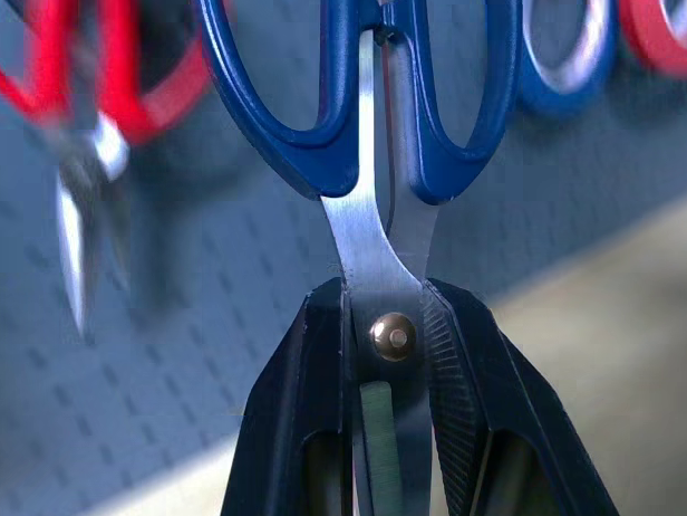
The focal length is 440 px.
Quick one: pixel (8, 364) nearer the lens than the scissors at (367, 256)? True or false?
false
